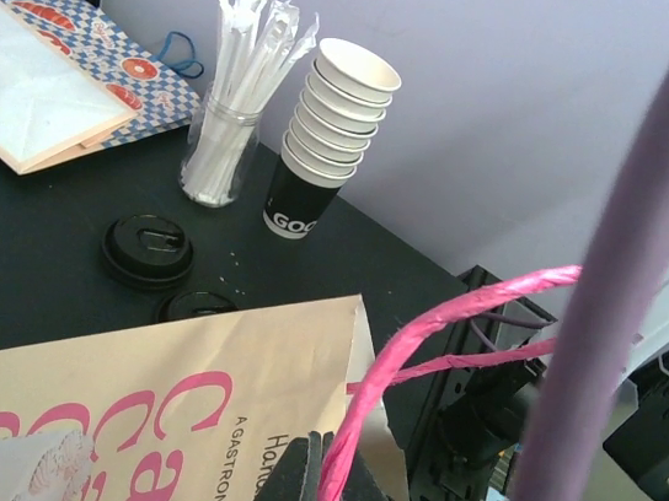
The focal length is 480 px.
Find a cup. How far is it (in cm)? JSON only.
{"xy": [301, 192], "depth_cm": 53.2}
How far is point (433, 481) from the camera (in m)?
0.446
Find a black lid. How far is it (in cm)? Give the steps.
Location: (149, 253)
Opposite edges: (103, 252), (192, 252)
Size in the image = 192 - 103 = 89 px
Real size: about 8.0 cm
Distance = focal length * real size / size in the image = 480 * 8.0 / 89 = 43.1 cm
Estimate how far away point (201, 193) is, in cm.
55.3
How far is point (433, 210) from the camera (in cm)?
70.8
